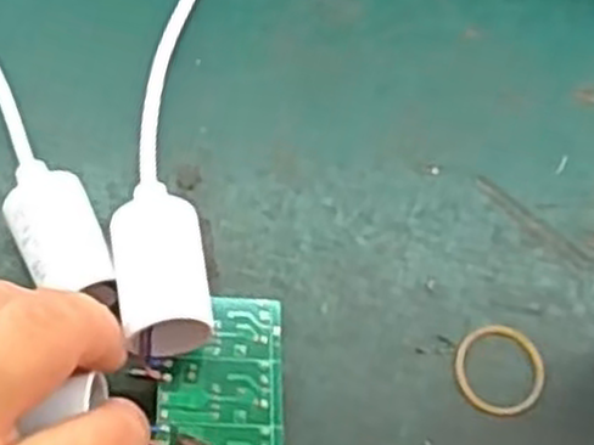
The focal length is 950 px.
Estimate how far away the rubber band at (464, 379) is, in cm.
31.5
